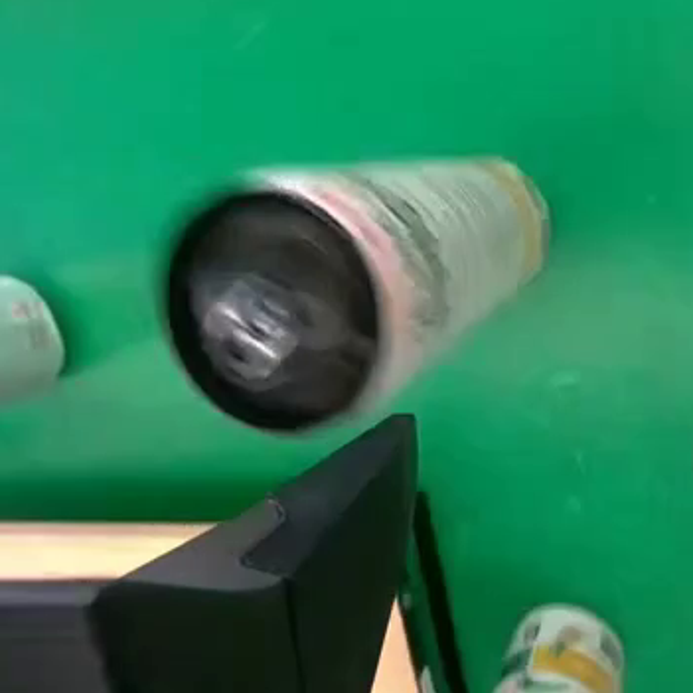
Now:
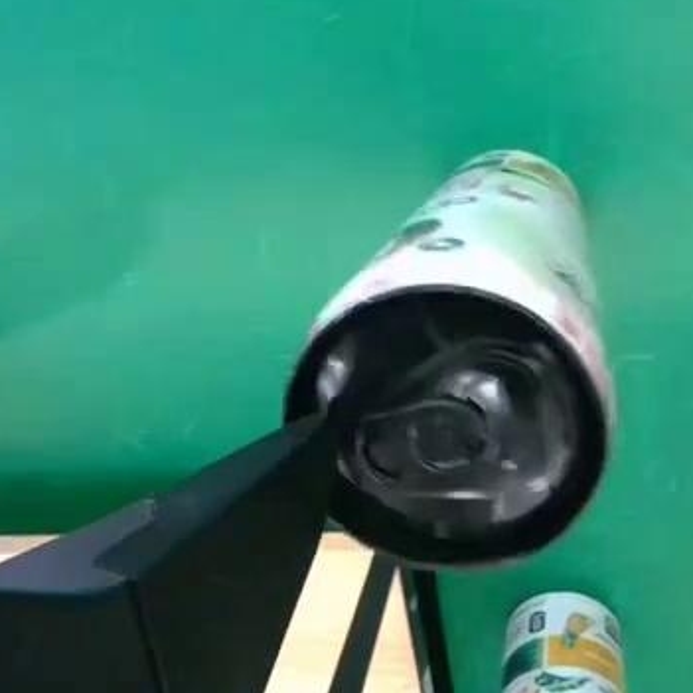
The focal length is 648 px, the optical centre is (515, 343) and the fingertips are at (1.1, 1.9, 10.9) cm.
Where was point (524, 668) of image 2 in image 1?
[513, 671]
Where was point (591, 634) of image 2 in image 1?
[581, 646]
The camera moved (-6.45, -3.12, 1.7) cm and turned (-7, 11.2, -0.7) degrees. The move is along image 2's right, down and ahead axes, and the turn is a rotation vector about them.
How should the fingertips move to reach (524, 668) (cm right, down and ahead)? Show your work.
Match in image 1: (513, 671)
Lens distortion: small
With the camera's turn undone = (513, 671) rotated by (7, -11.2, 0.7) degrees = (384, 581)
Parallax in x = 384 − 524 = -140 px
Pixels from centre = 384 − 515 = -131 px
Depth = (focal length × move right − pixels from centre × move ahead) ÷ parallax = (648 × (-6.45) − (-131) × 1.7) ÷ (-140) = (-4179.6 − (-222.7)) ÷ (-140) = -3956.9 ÷ (-140) = 28.3 cm
Right of the camera = (x − centre x) × depth ÷ focal length = (524 − 515) × 28.3 ÷ 648 = 0.4 cm
Down from the camera = (y − centre y) × depth ÷ focal length = (668 − 343) × 28.3 ÷ 648 = 14.2 cm
From the fingertips = (right, down, depth) − fingertips = (0.4, 14.2, 28.3) − (1.1, 1.9, 10.9) = (-0.7, 12.3, 17.4) cm
Between the fingers? no
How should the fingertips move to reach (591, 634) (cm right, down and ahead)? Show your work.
Match in image 1: (581, 646)
Lens distortion: small
With the camera's turn undone = (581, 646) rotated by (7, -11.2, 0.7) degrees = (451, 554)
Parallax in x = 451 − 591 = -140 px
Pixels from centre = 451 − 515 = -64 px
Depth = (focal length × move right − pixels from centre × move ahead) ÷ parallax = (648 × (-6.45) − (-64) × 1.7) ÷ (-140) = (-4179.6 − (-108.8)) ÷ (-140) = -4070.8 ÷ (-140) = 29.1 cm
Right of the camera = (x − centre x) × depth ÷ focal length = (591 − 515) × 29.1 ÷ 648 = 3.4 cm
Down from the camera = (y − centre y) × depth ÷ focal length = (634 − 343) × 29.1 ÷ 648 = 13.1 cm
From the fingertips = (right, down, depth) − fingertips = (3.4, 13.1, 29.1) − (1.1, 1.9, 10.9) = (2.3, 11.2, 18.2) cm
Between the fingers? no
